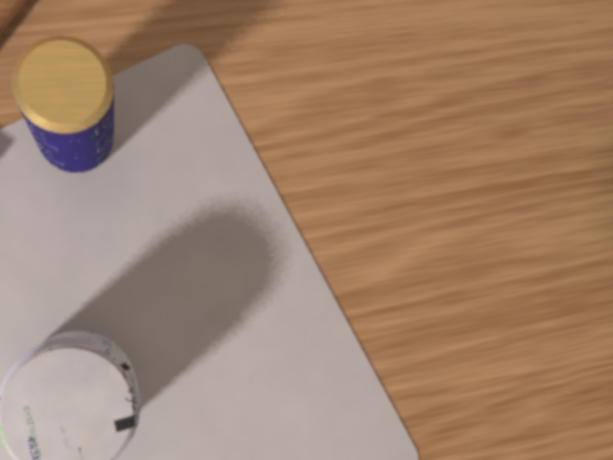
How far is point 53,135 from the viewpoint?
0.390 m

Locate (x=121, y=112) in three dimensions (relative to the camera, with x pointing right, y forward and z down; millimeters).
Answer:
(-134, 518, -85)

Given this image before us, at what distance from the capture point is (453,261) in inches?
22.74

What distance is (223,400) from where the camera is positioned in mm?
518

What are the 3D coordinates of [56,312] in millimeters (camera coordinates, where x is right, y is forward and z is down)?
(-175, 493, 58)

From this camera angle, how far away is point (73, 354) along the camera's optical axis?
388 millimetres

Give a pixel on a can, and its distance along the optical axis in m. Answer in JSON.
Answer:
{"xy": [67, 102], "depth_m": 0.379}

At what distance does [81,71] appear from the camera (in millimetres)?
382

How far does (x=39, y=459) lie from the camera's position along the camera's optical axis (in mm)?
378

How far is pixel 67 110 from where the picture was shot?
37.8 centimetres

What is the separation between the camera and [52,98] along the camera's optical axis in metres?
0.377

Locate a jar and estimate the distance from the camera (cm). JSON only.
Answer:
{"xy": [68, 406], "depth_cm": 38.5}
